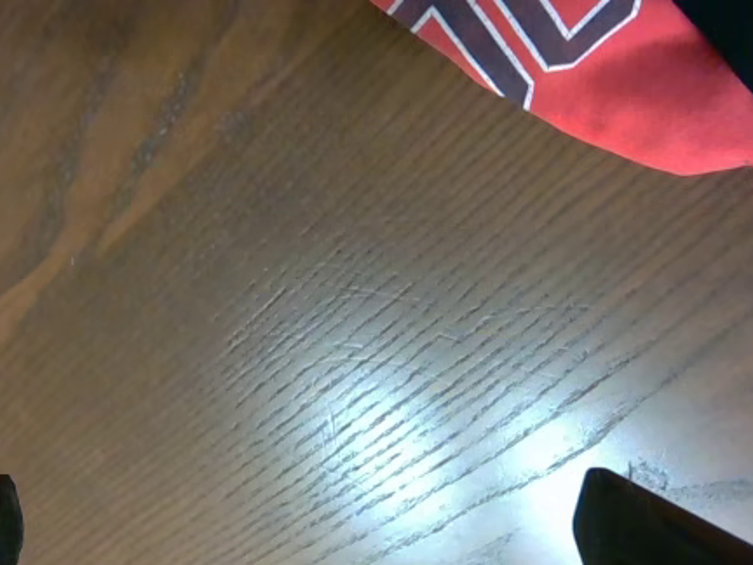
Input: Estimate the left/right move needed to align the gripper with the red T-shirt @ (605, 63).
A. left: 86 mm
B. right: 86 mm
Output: B.
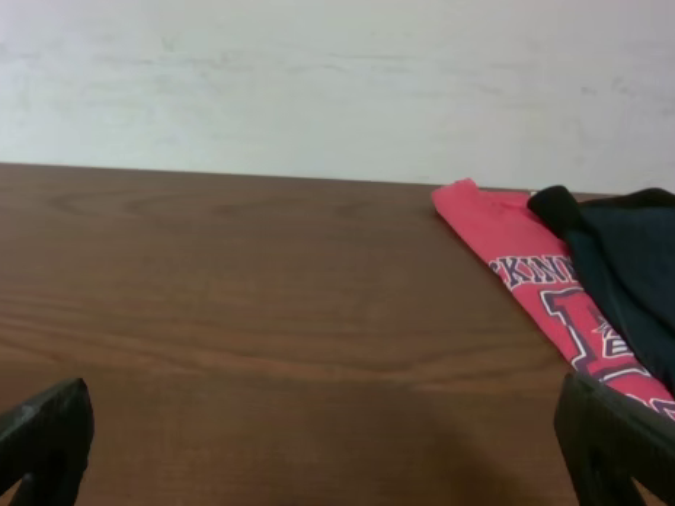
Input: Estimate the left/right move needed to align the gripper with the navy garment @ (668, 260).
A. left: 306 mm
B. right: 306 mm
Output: B.
